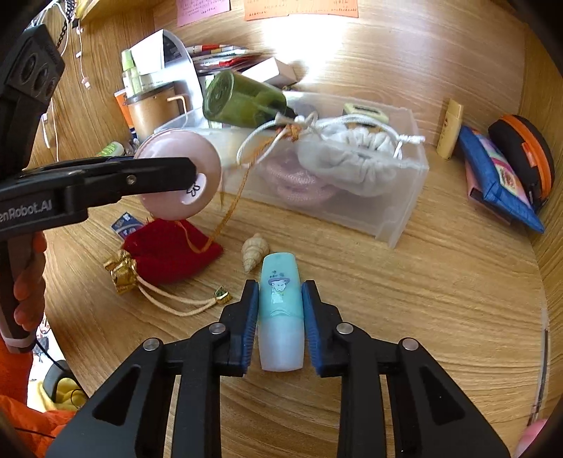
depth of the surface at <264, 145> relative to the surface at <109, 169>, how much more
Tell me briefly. About 2.2in.
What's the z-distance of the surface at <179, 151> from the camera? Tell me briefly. Roughly 4.4in.
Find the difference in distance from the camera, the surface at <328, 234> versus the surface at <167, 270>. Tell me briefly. 1.3in.
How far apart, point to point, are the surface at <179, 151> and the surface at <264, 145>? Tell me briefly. That's roughly 2.1in.
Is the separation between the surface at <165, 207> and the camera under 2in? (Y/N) N
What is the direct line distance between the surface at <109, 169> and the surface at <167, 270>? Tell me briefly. I'd say 3.5in.
